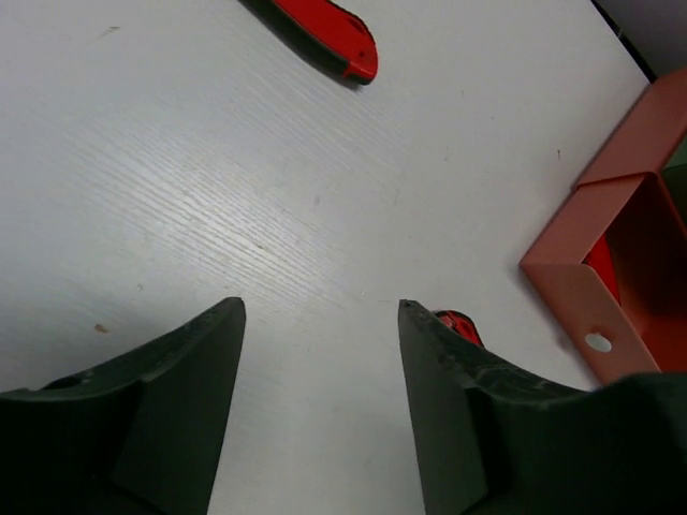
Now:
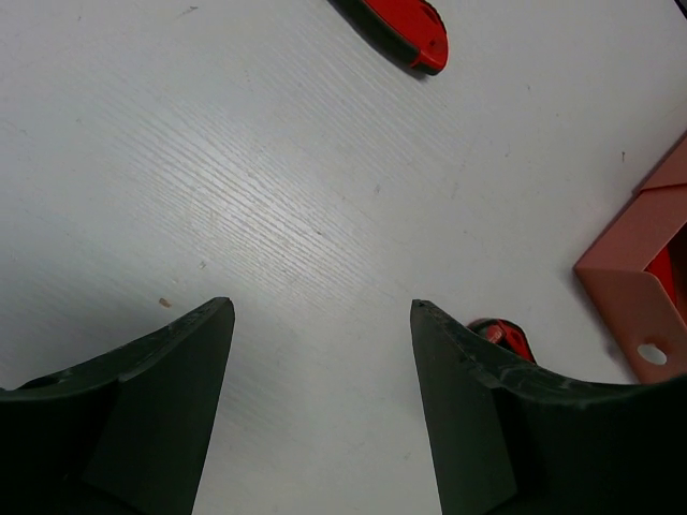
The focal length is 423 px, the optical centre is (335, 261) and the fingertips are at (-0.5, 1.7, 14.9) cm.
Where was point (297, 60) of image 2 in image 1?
[227, 75]
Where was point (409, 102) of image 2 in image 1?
[344, 112]
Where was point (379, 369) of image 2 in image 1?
[331, 380]
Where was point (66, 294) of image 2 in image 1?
out of view
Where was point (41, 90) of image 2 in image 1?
out of view
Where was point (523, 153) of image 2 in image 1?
[461, 157]
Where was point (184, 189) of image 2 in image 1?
[115, 211]
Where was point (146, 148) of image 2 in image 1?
[71, 172]
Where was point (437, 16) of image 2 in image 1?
[364, 27]
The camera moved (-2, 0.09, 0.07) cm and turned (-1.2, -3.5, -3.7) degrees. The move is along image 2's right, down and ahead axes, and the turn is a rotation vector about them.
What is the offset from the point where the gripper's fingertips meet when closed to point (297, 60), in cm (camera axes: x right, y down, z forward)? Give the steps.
In image 1: (227, 75)
Lens distortion: small
Without the rotation = (227, 75) rotated by (1.2, 3.5, 3.7) degrees = (266, 61)
Parallax in x = 266 - 297 = -31 px
Pixels from centre = 266 - 335 = -69 px
Depth = (focal length * move right - pixels from centre * move ahead) / parallax = (423 * (-2) - (-69) * 0.07) / (-31) = (-846 - (-4.83)) / (-31) = -841.17 / (-31) = 27.1 cm
Right of the camera = (x - centre x) * depth / focal length = (297 - 335) * 27.1 / 423 = -2.4 cm
Down from the camera = (y - centre y) * depth / focal length = (60 - 261) * 27.1 / 423 = -12.9 cm
Offset = (right, down, depth) - fingertips = (-2.4, -12.9, 27.1) - (-0.5, 1.7, 14.9) = (-1.9, -14.6, 12.2) cm
Between the fingers? no
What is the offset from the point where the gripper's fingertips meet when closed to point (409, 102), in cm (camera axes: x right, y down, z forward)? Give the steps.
In image 1: (344, 112)
Lens distortion: small
Without the rotation = (344, 112) rotated by (1.2, 3.5, 3.7) degrees = (380, 103)
Parallax in x = 380 - 409 = -29 px
Pixels from centre = 380 - 335 = 45 px
Depth = (focal length * move right - pixels from centre * move ahead) / parallax = (423 * (-2) - 45 * 0.07) / (-29) = (-846 - 3.15) / (-29) = -849.15 / (-29) = 29.3 cm
Right of the camera = (x - centre x) * depth / focal length = (409 - 335) * 29.3 / 423 = 5.1 cm
Down from the camera = (y - centre y) * depth / focal length = (102 - 261) * 29.3 / 423 = -11.0 cm
Offset = (right, down, depth) - fingertips = (5.1, -11.0, 29.3) - (-0.5, 1.7, 14.9) = (5.6, -12.7, 14.4) cm
Between the fingers? no
